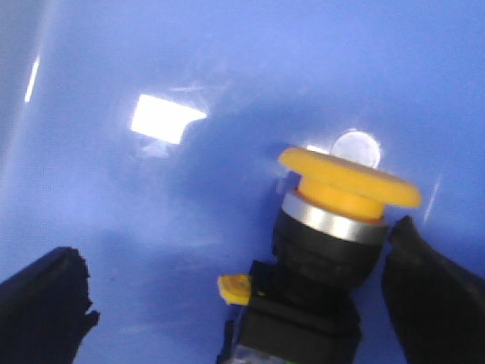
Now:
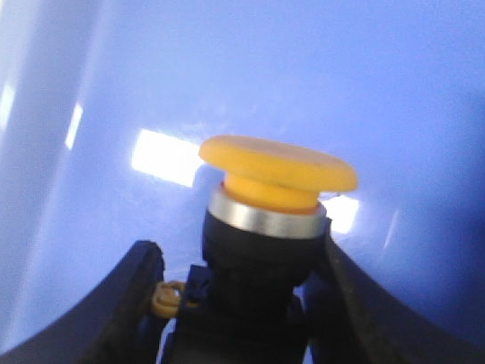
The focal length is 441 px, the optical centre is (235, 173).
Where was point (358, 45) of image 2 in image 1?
out of view
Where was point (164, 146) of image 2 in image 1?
[152, 110]
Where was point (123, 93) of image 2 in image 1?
[101, 42]
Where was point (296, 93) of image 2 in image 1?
[314, 45]
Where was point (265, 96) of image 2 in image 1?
[275, 48]
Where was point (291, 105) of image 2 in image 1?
[307, 60]
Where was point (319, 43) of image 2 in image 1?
out of view
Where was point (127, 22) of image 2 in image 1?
out of view
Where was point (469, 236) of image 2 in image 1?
out of view
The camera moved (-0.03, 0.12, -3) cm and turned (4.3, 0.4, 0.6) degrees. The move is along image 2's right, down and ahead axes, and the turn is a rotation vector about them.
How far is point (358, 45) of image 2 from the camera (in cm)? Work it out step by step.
Match in image 1: out of view, so can't triangulate
Depth by eye ≈ 17.5 cm
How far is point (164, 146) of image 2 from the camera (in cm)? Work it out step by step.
Match in image 1: (152, 110)
Lens distortion: small
With the camera's turn undone = (152, 110) rotated by (-4.3, -0.4, -0.6) degrees = (149, 144)
Parallax in x = 149 - 164 = -15 px
Pixels from centre = 149 - 235 = -86 px
Depth = (focal length * move right - pixels from centre * move ahead) / parallax = (441 * (-0.03) - (-86) * (-3)) / (-15) = (-13.23 - 258) / (-15) = -271.23 / (-15) = 18.1 cm
